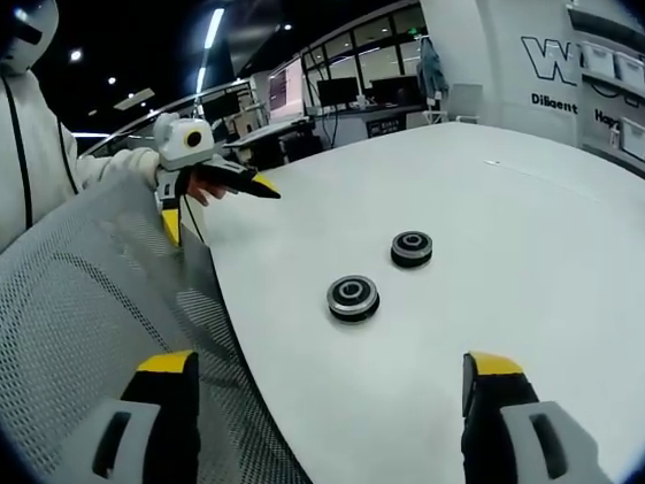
How far away does pixel 252,239 sit from the point where this was shot? Answer in m.
0.349m

How far is pixel 187,235 from where the picture was taken? Answer in m.
0.334m

Any idea how far pixel 292,189 is from pixel 252,239? Answer in m.
0.183m

